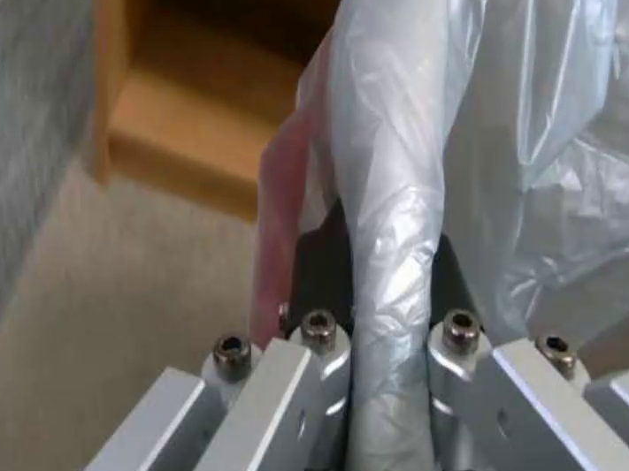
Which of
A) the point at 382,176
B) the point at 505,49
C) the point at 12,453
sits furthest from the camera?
the point at 12,453

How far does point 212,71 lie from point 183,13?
8.6 cm

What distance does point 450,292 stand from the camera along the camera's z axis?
103 millimetres

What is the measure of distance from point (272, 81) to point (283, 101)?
3.0 centimetres

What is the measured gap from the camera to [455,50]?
10.9cm

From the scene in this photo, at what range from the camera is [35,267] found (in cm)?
42.7

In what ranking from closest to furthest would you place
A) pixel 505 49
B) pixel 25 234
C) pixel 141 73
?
pixel 505 49, pixel 25 234, pixel 141 73

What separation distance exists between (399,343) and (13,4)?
2.180 ft

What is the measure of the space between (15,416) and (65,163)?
213 mm

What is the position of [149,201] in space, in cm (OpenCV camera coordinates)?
(-19.0, -2.9, 50.3)

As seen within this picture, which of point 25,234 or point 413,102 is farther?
point 25,234

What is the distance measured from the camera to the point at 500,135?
138 mm

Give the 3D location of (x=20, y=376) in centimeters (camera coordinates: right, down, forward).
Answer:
(-25.4, 9.1, 38.2)

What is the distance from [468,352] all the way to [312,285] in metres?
0.037

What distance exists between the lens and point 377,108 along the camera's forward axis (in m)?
0.100

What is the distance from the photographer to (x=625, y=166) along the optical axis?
0.148m

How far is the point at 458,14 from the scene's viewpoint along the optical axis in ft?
0.351

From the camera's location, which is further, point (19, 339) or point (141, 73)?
point (141, 73)

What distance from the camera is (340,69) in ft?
0.358

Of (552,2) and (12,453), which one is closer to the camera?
(552,2)

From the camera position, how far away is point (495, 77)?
12.9cm

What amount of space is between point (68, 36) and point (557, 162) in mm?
616

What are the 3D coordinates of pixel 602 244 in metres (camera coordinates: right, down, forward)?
(0.107, 0.002, 0.158)
